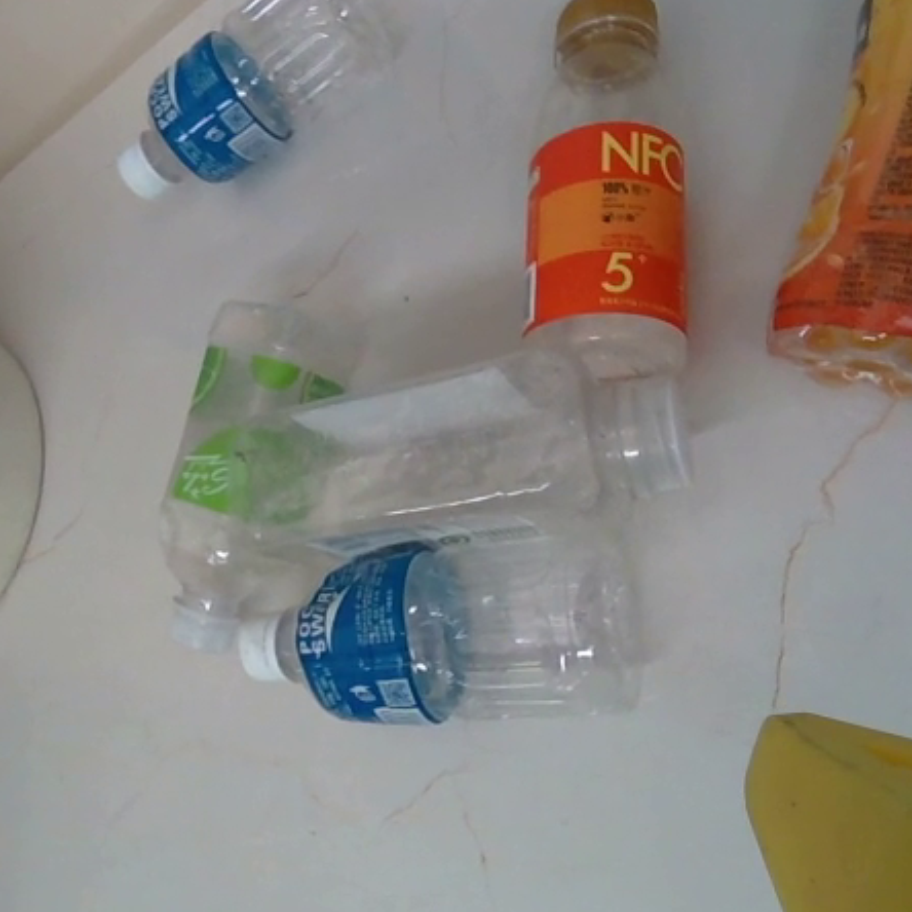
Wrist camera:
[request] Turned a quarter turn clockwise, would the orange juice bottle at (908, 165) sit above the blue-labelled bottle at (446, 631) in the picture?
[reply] no
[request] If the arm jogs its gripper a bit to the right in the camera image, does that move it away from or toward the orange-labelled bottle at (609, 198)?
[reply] toward
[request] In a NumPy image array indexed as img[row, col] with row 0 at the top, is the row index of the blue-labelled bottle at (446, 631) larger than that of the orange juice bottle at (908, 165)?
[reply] yes
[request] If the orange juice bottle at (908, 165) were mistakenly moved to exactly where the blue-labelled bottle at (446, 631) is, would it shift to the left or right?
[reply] left
